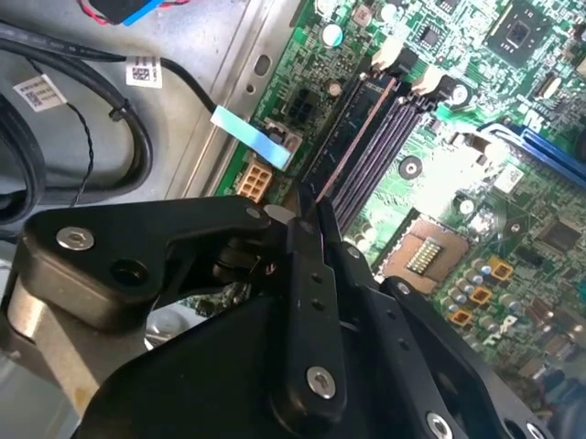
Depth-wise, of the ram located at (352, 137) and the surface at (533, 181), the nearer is the ram located at (352, 137).
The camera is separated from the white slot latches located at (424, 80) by 6 inches.
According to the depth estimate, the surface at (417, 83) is 6 inches from the camera.
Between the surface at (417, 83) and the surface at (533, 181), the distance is 4 inches.
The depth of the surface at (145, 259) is 3 inches.
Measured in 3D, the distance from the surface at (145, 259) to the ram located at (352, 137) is 4 inches.
